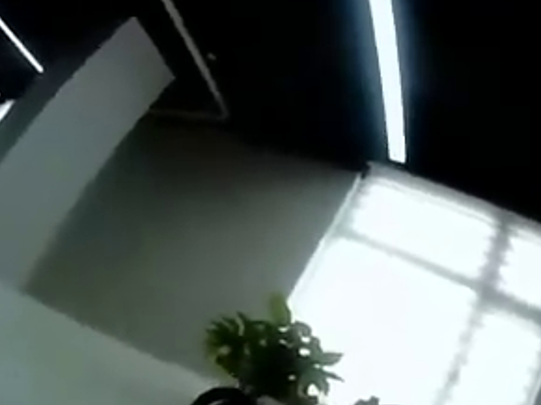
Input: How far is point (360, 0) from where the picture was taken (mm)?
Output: 1993
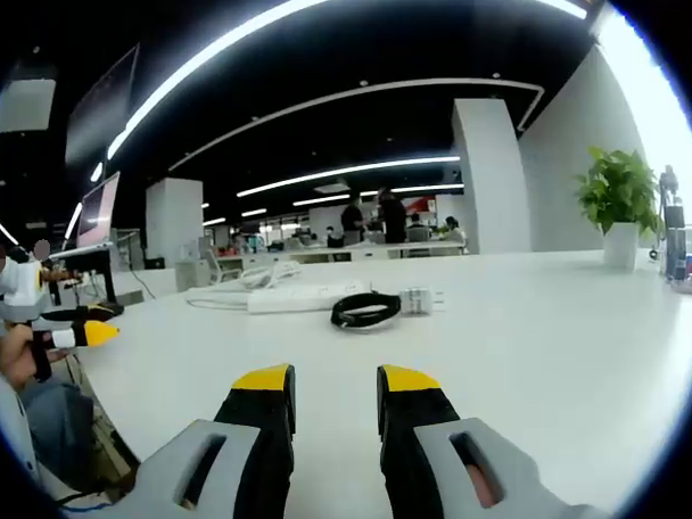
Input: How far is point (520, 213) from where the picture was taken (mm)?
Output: 2123
